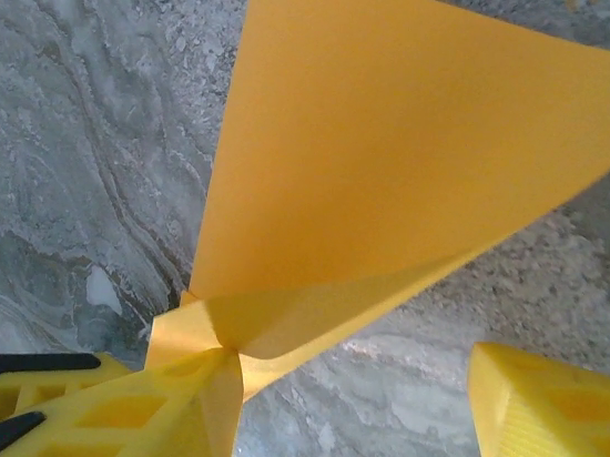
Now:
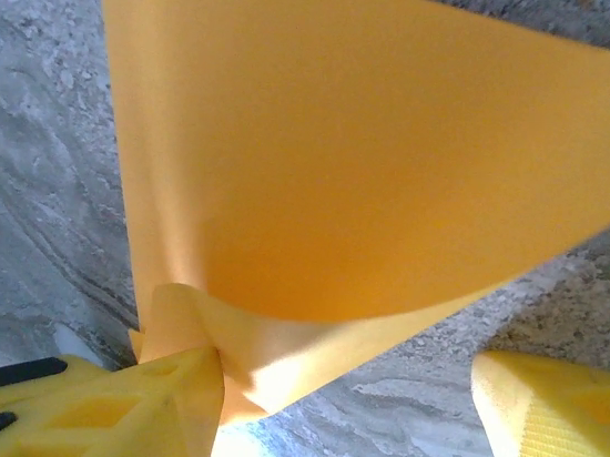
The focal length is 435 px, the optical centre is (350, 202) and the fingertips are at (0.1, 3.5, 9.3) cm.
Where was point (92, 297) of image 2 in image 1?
[136, 240]
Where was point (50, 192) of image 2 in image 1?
[134, 137]
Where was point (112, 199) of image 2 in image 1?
[183, 145]
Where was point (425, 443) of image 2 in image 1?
[404, 411]
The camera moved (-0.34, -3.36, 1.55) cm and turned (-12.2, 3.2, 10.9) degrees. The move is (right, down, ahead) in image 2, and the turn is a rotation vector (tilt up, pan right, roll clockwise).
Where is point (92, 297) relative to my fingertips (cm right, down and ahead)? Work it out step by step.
Match in image 1: (136, 240)
Lens distortion: small
With the camera's turn undone = (136, 240) rotated by (12.2, -3.2, -10.9) degrees = (109, 191)
Parallax in y = 191 - 297 = -106 px
Pixels from centre = 191 - 202 = -11 px
Depth = (focal length * move down - pixels from centre * move ahead) / parallax = (435 * (-3.36) - (-11) * 1.55) / (-106) = (-1461.6 - (-17.05)) / (-106) = -1444.55 / (-106) = 13.6 cm
Right of the camera = (x - centre x) * depth / focal length = (92 - 350) * 13.6 / 435 = -8.1 cm
Down from the camera = (y - centre y) * depth / focal length = (297 - 202) * 13.6 / 435 = 3.0 cm
Offset = (right, down, depth) - fingertips = (-8.1, 3.0, 13.6) - (0.1, 3.5, 9.3) = (-8.2, -0.5, 4.3) cm
Would the fingertips close on that exact spot? no
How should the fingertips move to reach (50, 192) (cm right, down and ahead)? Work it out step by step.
Match in image 1: (134, 137)
Lens distortion: small
With the camera's turn undone = (134, 137) rotated by (12.2, -3.2, -10.9) degrees = (73, 84)
Parallax in y = 84 - 192 = -108 px
Pixels from centre = 84 - 202 = -118 px
Depth = (focal length * move down - pixels from centre * move ahead) / parallax = (435 * (-3.36) - (-118) * 1.55) / (-108) = (-1461.6 - (-182.9)) / (-108) = -1278.7 / (-108) = 11.8 cm
Right of the camera = (x - centre x) * depth / focal length = (50 - 350) * 11.8 / 435 = -8.1 cm
Down from the camera = (y - centre y) * depth / focal length = (192 - 202) * 11.8 / 435 = -0.3 cm
Offset = (right, down, depth) - fingertips = (-8.1, -0.3, 11.8) - (0.1, 3.5, 9.3) = (-8.2, -3.8, 2.5) cm
Would the fingertips close on that exact spot? no
